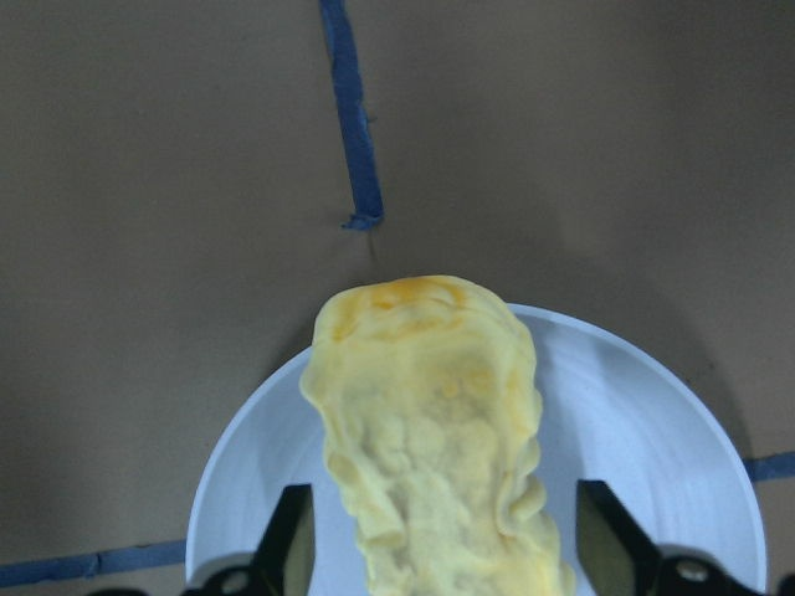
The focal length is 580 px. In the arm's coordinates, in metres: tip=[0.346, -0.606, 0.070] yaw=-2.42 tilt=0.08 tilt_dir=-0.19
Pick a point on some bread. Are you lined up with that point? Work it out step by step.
Bread: pixel (417, 378)
Spot straight below the gripper: (442, 504)
Offset right in the image ≈ -0.006 m
Offset up in the image ≈ 0.035 m
Image right, in the arm's axes = (cos(yaw), sin(yaw)) = (cos(-2.42), sin(-2.42)) = (-0.751, -0.661)
Image up, in the arm's axes = (-sin(yaw), cos(yaw)) = (0.661, -0.751)
Move = offset right · image right + offset up · image up = -0.006 · (-0.751, -0.661) + 0.035 · (0.661, -0.751) = (0.028, -0.022) m
New position = tip + move = (0.346, -0.606) + (0.028, -0.022) = (0.374, -0.628) m
Distance to move = √(0.028² + (-0.022)²) = 0.036 m
Lined up (within 0.02 m)? 0.036 ≥ 0.02, so no
